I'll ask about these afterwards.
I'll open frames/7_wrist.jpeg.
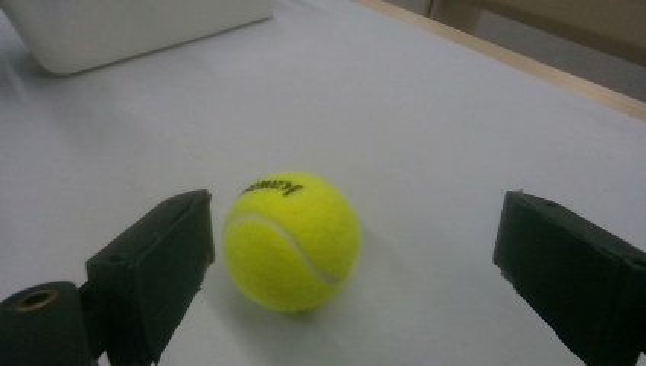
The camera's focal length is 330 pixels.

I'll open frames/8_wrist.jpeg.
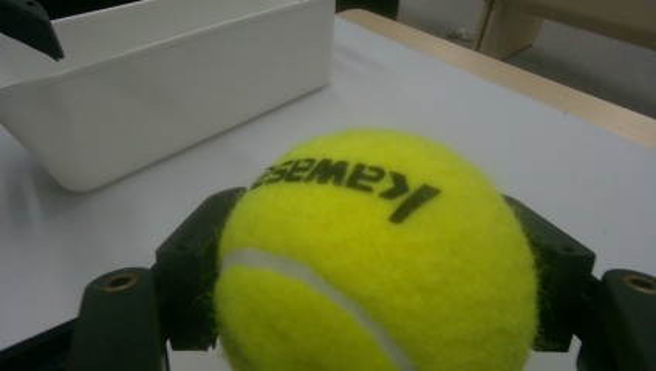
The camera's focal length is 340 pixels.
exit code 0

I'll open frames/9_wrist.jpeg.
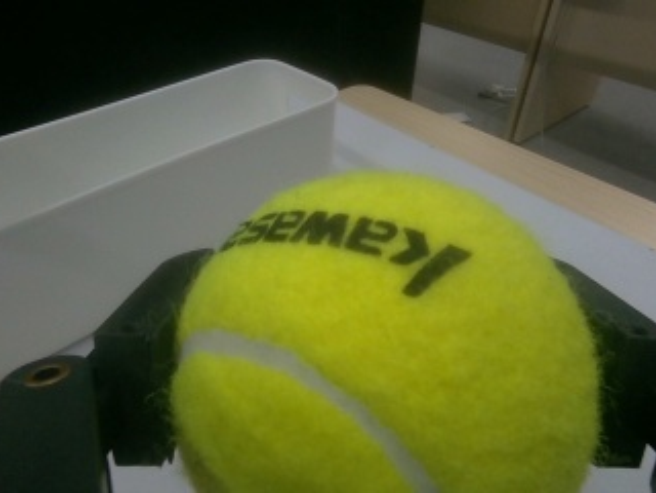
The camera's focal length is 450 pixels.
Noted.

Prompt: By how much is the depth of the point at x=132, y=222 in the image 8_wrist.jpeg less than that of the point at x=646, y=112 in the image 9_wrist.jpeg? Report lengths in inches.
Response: 65.2 in

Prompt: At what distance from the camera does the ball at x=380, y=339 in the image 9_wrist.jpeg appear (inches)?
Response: approx. 1.9 in

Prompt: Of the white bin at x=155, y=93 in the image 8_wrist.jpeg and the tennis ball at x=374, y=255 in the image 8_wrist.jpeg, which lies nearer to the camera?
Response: the tennis ball

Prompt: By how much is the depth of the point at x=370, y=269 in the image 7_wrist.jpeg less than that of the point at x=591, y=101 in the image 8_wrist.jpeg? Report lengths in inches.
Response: 7.3 in

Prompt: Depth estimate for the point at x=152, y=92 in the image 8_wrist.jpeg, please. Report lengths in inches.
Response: approx. 9.6 in

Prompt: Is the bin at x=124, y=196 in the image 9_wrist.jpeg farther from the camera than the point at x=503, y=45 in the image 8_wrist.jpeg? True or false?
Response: false

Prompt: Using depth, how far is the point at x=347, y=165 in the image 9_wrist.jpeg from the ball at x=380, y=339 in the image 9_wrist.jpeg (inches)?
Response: approx. 14.7 in

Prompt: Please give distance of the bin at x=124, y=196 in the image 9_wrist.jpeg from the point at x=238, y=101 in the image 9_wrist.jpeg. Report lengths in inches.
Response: approx. 6.1 in

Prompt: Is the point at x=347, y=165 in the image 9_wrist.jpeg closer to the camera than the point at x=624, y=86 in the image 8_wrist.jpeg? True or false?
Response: true

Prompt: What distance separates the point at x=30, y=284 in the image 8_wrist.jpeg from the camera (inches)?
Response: approx. 8.2 in

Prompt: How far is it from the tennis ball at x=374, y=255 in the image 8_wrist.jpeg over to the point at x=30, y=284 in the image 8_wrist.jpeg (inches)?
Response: approx. 10.2 in

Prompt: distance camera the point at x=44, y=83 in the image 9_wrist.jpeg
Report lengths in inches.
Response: approx. 39.9 in

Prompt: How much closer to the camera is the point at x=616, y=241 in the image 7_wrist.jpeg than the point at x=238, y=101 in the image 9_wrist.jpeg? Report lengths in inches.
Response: 11.3 in

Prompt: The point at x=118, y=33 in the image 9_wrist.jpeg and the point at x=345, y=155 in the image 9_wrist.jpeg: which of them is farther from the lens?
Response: the point at x=118, y=33 in the image 9_wrist.jpeg

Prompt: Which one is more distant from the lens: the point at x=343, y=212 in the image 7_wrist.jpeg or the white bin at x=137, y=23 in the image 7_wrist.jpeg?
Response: the white bin at x=137, y=23 in the image 7_wrist.jpeg

